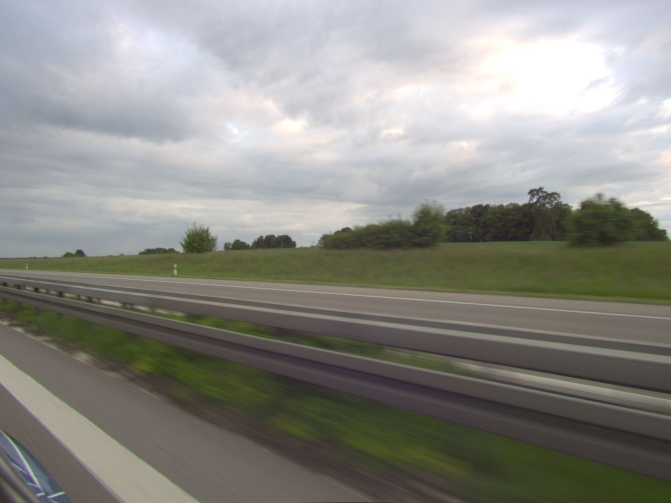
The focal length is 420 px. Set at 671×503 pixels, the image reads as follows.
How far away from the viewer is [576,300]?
1523 cm

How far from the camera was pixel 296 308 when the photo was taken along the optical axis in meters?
14.5

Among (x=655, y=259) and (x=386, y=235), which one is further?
(x=386, y=235)

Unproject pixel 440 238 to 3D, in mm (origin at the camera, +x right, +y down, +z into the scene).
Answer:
(8802, -1048, 34486)

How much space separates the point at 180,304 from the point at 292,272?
22.2 m

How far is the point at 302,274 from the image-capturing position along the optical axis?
31806 mm

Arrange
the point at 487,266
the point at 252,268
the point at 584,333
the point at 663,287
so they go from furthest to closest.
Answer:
1. the point at 252,268
2. the point at 487,266
3. the point at 663,287
4. the point at 584,333

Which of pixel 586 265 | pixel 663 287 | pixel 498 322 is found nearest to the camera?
pixel 498 322

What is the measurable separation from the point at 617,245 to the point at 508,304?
15.2m

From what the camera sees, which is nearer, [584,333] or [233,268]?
[584,333]

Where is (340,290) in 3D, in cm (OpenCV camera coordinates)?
(28, 195, 2145)

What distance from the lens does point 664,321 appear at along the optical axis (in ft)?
33.7

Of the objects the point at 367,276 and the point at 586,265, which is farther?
the point at 367,276

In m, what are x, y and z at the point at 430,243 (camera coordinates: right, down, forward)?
(7.77, -0.62, 34.10)

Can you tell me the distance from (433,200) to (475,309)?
2214cm

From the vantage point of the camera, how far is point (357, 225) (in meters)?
40.3

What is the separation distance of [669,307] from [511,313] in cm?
556

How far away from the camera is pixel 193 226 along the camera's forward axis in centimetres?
5958

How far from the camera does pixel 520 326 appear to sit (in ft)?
33.5

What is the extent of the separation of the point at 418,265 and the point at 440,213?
26.3 feet

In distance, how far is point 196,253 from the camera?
58.0 meters

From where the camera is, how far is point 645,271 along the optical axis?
19.0 metres

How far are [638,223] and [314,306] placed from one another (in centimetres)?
2225
